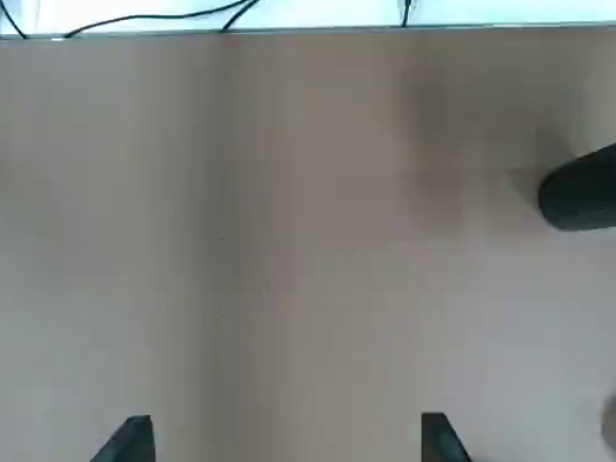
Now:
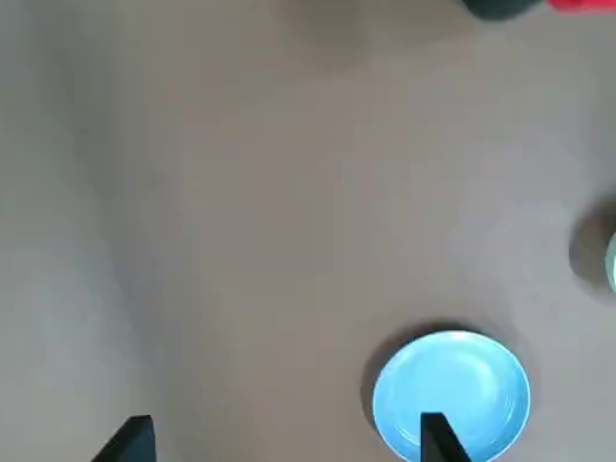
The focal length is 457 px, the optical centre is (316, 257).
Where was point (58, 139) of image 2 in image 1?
[196, 243]
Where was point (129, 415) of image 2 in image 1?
out of view
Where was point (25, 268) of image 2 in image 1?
[129, 345]
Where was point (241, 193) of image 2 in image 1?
[339, 320]
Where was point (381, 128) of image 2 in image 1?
[463, 292]
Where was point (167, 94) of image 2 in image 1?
[298, 229]
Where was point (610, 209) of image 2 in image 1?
out of view
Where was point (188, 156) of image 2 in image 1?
[302, 281]
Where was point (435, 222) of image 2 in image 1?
[495, 377]
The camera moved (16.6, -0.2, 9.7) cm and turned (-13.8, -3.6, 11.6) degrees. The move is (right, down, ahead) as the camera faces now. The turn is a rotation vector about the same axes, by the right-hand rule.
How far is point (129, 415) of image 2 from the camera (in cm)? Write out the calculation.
Same point in image 1: out of view, so can't triangulate
Depth by eye ≈ 62.3 cm
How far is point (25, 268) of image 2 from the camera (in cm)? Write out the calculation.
Same point in image 1: (129, 345)
Lens distortion: small
Without the rotation = (129, 345) rotated by (13.8, 3.6, -11.6) degrees = (175, 265)
Parallax in x = 175 − 25 = 150 px
Pixels from centre = 175 − 316 = -141 px
Depth = (focal length × move right − pixels from centre × move ahead) ÷ parallax = (457 × 16.6 − (-141) × 9.7) ÷ 150 = (7586.2 − (-1367.7)) ÷ 150 = 8953.9 ÷ 150 = 59.7 cm
